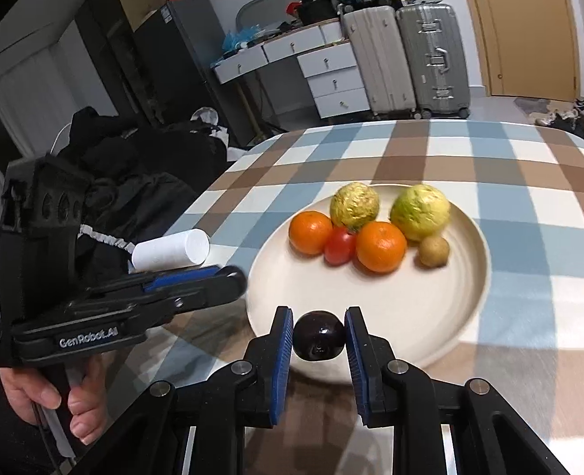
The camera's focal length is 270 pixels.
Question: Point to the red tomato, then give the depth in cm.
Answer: (340, 246), 22.6 centimeters

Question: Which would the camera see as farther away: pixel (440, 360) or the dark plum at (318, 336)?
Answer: pixel (440, 360)

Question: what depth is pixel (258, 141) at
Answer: 211.9 centimeters

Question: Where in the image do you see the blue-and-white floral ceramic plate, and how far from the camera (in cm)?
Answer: not in the image

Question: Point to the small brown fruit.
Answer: (433, 249)

